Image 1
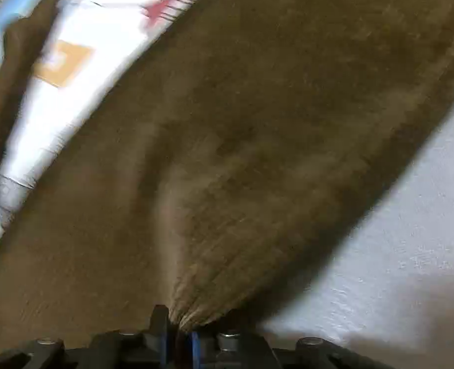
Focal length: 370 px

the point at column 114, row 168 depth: 196 mm
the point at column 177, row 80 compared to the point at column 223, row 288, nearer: the point at column 223, row 288
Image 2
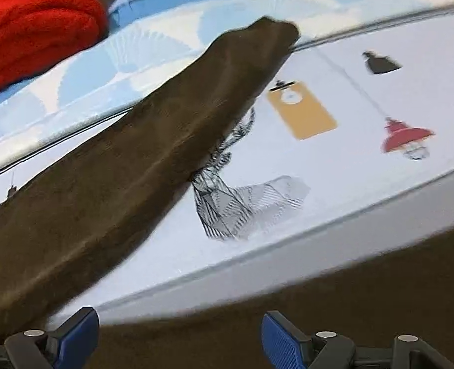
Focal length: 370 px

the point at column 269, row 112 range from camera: 505 mm
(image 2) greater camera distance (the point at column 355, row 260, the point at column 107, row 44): the point at column 107, row 44
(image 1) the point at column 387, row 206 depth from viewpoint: 146 mm
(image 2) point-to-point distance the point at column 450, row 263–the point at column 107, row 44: 734 mm
